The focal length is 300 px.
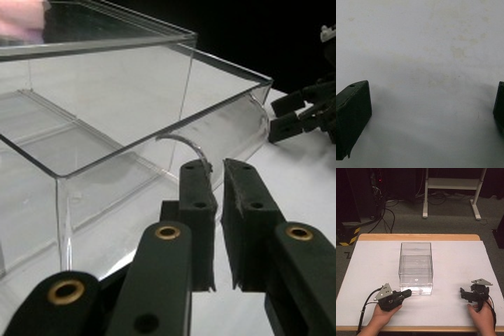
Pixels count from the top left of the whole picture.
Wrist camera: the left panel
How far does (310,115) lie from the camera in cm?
30.1

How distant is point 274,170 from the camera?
29.4cm

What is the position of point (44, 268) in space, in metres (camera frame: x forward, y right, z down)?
(0.168, -0.067, 0.054)

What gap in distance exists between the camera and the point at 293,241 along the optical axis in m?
0.066

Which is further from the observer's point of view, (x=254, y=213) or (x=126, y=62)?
(x=126, y=62)

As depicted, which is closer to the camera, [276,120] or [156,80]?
[156,80]

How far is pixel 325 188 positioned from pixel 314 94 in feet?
0.462

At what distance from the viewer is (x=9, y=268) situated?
0.542ft

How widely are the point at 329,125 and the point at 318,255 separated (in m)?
0.265

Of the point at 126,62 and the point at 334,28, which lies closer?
the point at 126,62

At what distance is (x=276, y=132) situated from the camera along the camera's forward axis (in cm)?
32.5

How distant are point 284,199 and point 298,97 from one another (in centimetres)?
18.5

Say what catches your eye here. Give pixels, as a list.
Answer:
- clear box [49, 126]

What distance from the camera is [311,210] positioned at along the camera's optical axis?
252 millimetres

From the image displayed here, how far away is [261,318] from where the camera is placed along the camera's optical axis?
0.167 meters

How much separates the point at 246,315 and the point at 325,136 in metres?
0.295

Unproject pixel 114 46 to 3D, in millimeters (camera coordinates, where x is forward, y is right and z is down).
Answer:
(144, -25, -57)

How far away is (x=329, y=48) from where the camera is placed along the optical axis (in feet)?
0.953
